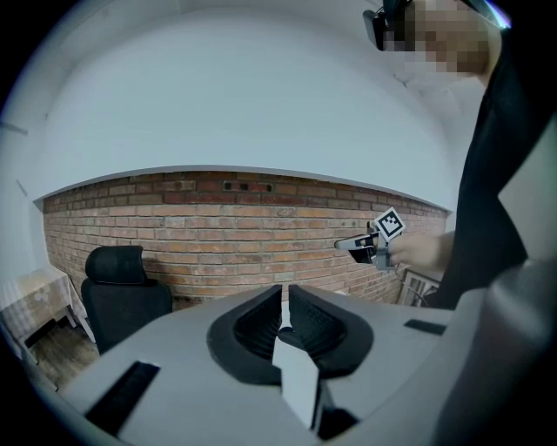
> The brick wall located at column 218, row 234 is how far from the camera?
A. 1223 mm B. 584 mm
B. 584 mm
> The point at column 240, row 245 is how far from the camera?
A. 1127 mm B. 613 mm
B. 613 mm
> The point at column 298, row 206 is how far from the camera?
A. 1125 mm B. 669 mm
B. 669 mm
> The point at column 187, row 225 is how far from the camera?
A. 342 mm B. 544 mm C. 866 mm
B. 544 mm
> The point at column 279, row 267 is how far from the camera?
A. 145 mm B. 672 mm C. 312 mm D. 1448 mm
B. 672 mm
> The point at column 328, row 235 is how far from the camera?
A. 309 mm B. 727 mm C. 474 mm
B. 727 mm
